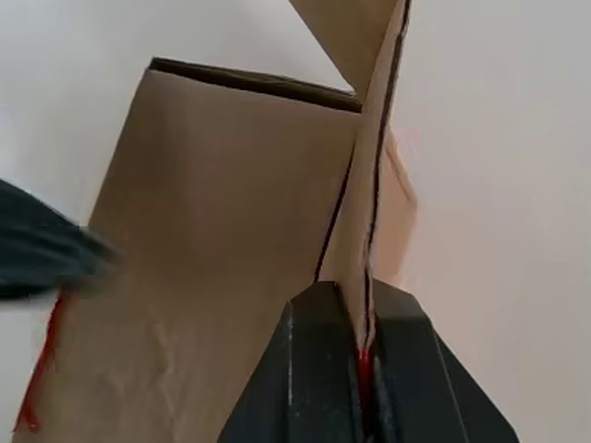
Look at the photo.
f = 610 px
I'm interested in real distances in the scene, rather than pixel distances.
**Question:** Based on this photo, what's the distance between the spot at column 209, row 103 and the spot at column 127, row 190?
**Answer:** Around 0.025 metres, point to point.

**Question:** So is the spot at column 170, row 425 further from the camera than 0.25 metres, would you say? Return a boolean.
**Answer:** False

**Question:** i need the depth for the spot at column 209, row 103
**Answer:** The spot at column 209, row 103 sits about 0.127 metres away.

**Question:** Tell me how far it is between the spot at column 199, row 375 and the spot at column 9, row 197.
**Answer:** Just about 0.050 metres.

